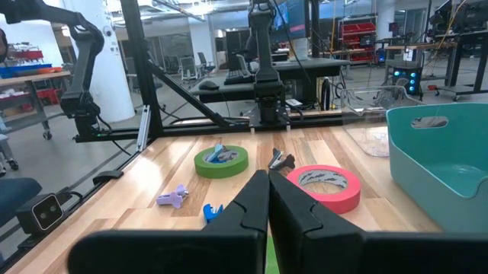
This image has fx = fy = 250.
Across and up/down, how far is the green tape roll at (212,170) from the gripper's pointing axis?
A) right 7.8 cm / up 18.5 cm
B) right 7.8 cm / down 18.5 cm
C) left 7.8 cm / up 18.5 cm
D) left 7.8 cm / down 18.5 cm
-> D) left 7.8 cm / down 18.5 cm
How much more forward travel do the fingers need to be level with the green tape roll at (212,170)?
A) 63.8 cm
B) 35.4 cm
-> B) 35.4 cm
